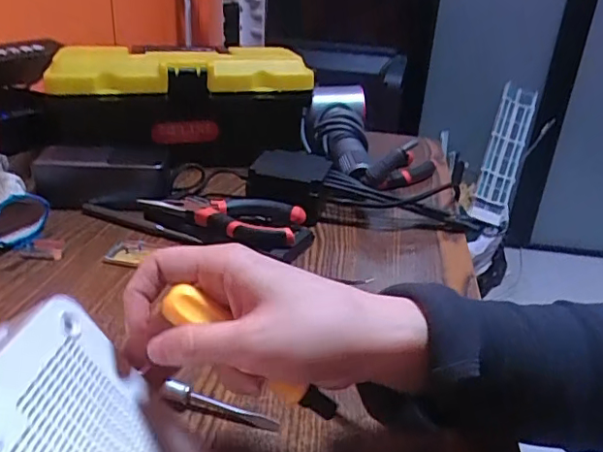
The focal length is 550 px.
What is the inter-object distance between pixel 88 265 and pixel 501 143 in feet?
4.296

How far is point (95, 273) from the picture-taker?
452 millimetres

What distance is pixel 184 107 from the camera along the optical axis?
59.3 centimetres

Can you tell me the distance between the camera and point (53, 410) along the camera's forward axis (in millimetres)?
211

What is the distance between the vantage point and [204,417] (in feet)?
1.084

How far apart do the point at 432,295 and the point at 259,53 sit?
461 mm

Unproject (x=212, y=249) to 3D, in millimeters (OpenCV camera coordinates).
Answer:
(-41, 11, 256)

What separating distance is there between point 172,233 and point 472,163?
4.004ft

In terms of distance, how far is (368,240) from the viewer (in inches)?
20.98

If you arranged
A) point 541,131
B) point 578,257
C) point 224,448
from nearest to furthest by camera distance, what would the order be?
point 224,448, point 541,131, point 578,257

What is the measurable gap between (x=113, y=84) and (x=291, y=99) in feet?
0.621

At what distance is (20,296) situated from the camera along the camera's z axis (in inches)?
16.48

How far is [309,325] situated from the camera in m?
0.236

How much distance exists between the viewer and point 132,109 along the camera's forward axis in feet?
1.866

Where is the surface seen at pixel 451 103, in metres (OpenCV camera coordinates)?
(0.414, -0.339, 1.510)

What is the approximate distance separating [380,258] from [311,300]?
28.1cm

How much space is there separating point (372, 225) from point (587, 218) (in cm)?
146.2

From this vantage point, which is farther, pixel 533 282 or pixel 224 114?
pixel 533 282

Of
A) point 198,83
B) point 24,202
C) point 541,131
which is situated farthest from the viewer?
point 541,131

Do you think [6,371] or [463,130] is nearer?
[6,371]

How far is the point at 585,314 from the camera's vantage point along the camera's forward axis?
31.6cm

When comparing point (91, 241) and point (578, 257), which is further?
point (578, 257)

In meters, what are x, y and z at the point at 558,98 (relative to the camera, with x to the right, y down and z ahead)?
(0.716, -0.354, 1.520)
